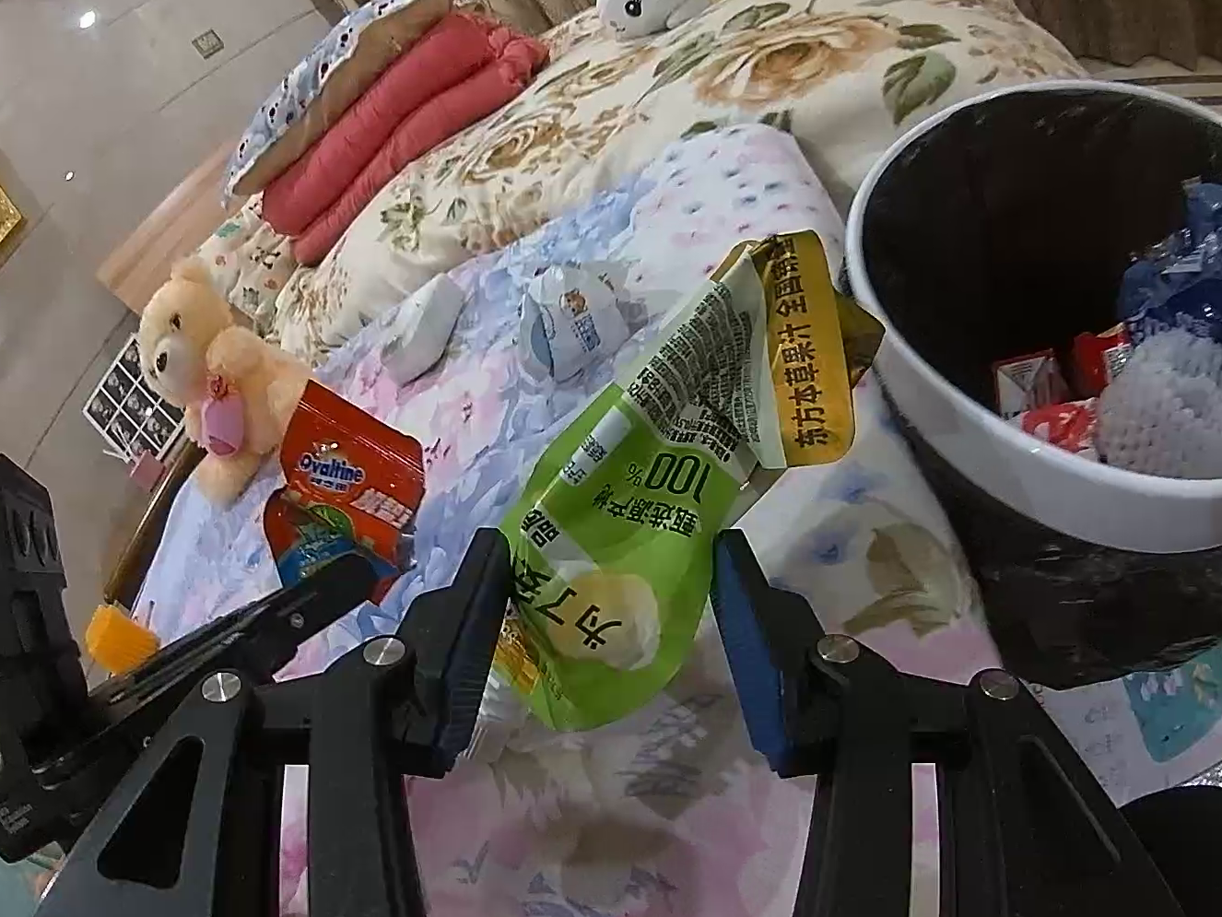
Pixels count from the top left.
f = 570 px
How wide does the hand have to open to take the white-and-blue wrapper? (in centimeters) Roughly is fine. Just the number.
5
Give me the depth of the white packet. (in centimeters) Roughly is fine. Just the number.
38
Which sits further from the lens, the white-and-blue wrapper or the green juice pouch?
white-and-blue wrapper
